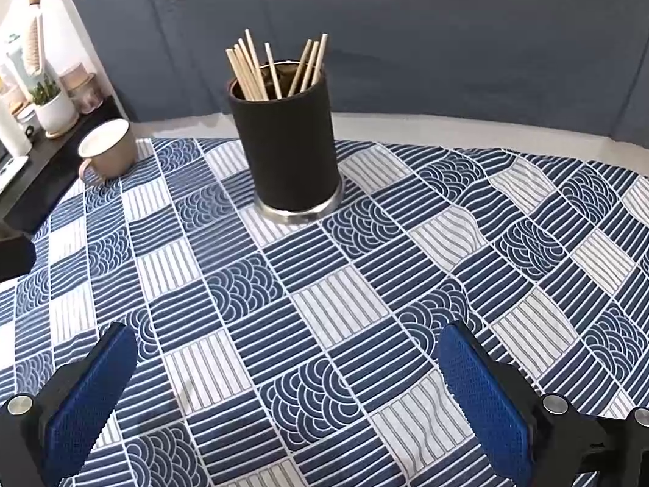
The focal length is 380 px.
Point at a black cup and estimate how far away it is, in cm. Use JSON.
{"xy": [288, 135], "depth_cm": 37.0}
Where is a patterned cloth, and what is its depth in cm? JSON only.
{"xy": [284, 438], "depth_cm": 28.3}
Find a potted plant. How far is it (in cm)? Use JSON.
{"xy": [55, 108], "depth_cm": 60.1}
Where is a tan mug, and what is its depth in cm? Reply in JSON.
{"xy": [108, 149], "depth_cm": 54.8}
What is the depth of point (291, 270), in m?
0.405
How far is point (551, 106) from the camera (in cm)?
43.2
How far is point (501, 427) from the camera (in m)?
0.068
